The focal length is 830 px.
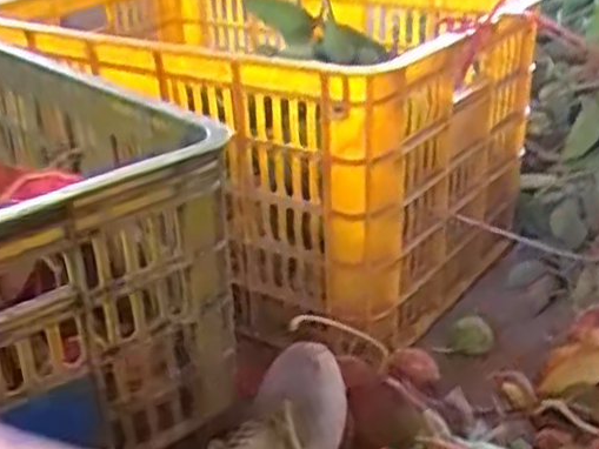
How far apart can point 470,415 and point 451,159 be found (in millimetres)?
264

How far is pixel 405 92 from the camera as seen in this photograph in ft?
2.435

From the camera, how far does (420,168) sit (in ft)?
2.611

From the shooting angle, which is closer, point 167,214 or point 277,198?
point 167,214

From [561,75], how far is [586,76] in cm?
3.4

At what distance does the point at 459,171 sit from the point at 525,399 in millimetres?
270

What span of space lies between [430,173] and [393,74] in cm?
13.5

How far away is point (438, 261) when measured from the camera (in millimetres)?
893

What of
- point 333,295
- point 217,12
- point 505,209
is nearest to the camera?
point 333,295

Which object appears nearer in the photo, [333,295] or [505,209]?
[333,295]

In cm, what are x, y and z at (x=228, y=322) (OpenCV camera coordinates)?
(-5.6, 7.8, 65.3)

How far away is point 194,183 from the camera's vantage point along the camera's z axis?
59.1cm

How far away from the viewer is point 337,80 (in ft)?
2.325

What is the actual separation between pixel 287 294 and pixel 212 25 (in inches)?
21.49

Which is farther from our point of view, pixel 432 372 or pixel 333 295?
pixel 333 295

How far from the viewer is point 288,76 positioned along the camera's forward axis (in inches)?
30.03

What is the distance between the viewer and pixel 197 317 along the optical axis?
0.630m

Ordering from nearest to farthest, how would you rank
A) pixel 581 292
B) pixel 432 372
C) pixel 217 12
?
pixel 432 372, pixel 581 292, pixel 217 12

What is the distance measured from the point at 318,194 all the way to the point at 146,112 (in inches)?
7.16

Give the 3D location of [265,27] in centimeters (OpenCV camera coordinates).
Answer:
(-5.1, -29.5, 123.7)

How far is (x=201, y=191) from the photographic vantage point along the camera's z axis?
59.7 cm

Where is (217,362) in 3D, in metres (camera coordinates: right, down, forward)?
(-0.066, 0.110, 0.655)

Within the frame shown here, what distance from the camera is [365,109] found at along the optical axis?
720 millimetres
